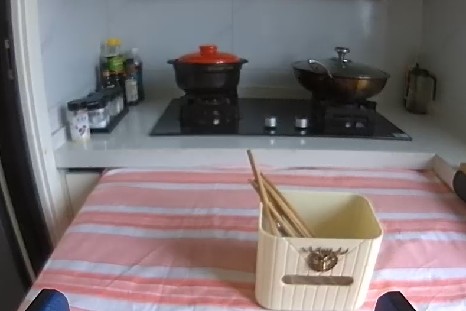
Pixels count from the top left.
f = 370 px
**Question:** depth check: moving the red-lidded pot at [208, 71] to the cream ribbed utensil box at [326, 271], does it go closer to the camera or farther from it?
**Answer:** closer

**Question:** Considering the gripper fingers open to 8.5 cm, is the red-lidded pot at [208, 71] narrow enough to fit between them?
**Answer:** no

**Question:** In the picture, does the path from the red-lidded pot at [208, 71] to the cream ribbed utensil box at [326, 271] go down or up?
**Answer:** down

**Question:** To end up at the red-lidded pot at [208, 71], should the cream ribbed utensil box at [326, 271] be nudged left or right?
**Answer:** left

